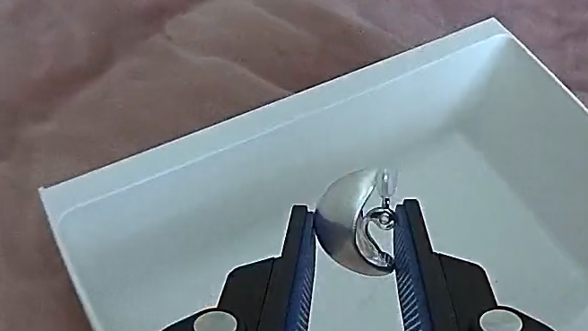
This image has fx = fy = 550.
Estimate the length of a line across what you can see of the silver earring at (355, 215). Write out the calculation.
True size: about 2.3 cm
Endpoints: (355, 171), (355, 272)
Apparent size = 272 - 171 = 101 px
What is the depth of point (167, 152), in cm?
23.9
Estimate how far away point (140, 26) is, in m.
0.411
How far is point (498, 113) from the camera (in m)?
0.376
